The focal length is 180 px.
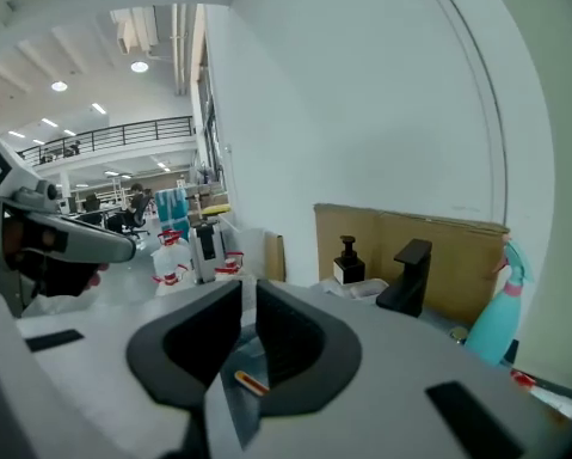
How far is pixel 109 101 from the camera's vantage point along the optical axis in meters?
2.899

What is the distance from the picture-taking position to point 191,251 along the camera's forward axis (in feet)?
4.067

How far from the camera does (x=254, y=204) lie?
1432 mm

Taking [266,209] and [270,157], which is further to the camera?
[266,209]

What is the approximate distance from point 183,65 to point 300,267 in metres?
6.384

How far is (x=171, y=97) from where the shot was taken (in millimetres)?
4267

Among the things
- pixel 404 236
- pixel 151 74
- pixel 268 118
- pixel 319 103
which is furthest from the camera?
pixel 151 74

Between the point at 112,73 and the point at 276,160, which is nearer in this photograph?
the point at 276,160

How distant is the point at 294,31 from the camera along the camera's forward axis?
1.619 feet

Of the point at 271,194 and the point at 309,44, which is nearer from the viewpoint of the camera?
the point at 309,44

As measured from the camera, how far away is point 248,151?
50.54 inches

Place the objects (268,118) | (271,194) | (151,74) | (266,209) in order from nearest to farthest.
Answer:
1. (268,118)
2. (271,194)
3. (266,209)
4. (151,74)

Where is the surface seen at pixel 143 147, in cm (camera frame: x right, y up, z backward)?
(-474.3, 263.4, -441.0)

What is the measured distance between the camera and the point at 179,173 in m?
5.311

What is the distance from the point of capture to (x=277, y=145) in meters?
0.906

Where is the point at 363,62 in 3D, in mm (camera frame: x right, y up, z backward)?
(249, 450, -371)

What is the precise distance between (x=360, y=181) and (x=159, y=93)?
276.08 inches

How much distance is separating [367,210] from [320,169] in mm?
254

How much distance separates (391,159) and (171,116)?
6.885 metres

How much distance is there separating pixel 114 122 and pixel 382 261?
7.063 metres

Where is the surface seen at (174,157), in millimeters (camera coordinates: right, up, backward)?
(-3815, 2432, -5081)

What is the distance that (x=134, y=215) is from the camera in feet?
9.147

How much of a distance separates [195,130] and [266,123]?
5.408 m
